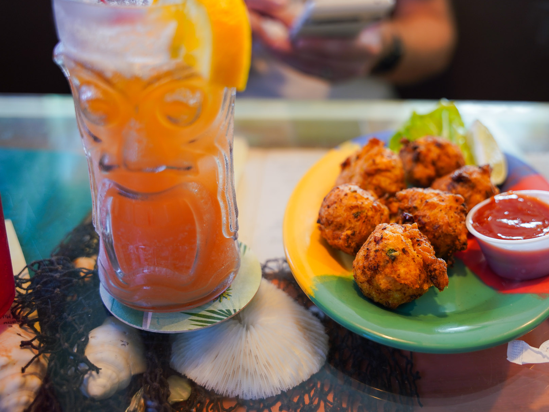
i need the depth for the tiki face glass mug located at (147, 144)
I need it in cm. Just the number. 28.4
How far away does the paper coaster under glass located at (201, 311) sit from the point where this was shot? I need it in cm. Just the number. 32.6
From the multicolored ceramic plate located at (432, 312), how far is the paper coaster under glass located at (201, 311)? I need it in cm. Just the number. 12.9
Under 16 cm from the camera, the multicolored ceramic plate located at (432, 312)? no
What is the depth value of the point at (526, 215)? I need it in cm. Just the number. 38.3
